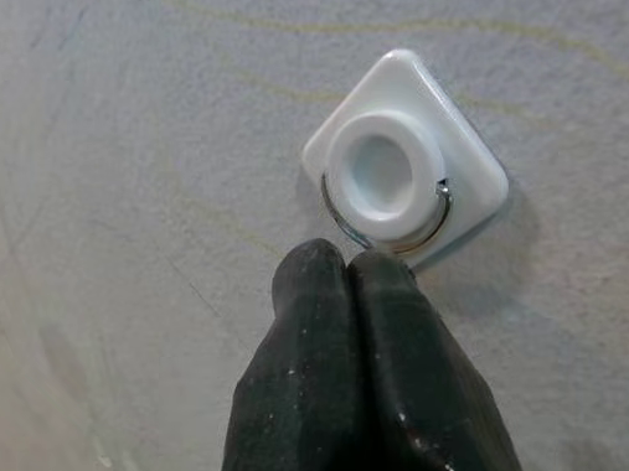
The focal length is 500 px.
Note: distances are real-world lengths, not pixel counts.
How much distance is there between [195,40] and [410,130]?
0.09m

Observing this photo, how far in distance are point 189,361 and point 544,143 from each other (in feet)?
0.58

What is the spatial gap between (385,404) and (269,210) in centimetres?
11.3

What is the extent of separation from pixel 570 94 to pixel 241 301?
13.0 cm

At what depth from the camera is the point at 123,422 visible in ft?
0.99

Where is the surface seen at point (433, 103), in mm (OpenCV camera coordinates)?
(27, -30, 117)

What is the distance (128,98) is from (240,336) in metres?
0.10

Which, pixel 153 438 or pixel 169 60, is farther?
pixel 153 438

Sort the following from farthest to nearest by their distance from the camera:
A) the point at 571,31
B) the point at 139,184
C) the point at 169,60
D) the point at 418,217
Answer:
the point at 139,184
the point at 169,60
the point at 418,217
the point at 571,31

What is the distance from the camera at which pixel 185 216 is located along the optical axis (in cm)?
19.8

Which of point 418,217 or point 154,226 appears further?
point 154,226

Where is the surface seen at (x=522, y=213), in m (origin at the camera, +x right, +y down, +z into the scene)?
(0.047, -0.005, 0.114)

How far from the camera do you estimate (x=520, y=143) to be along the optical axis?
0.11m

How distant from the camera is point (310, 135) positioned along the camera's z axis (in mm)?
147

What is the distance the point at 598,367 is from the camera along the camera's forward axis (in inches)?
4.46

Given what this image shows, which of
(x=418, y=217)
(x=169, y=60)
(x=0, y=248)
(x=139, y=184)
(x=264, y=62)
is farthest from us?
(x=0, y=248)

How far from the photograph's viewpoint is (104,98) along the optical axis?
211 mm

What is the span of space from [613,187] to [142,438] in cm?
28.0

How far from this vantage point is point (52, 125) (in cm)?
24.8

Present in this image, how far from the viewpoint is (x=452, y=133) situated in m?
0.12

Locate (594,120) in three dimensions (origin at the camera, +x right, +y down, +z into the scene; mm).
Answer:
(55, -23, 100)

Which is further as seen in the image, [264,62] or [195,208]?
[195,208]

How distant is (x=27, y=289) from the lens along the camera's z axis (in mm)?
342
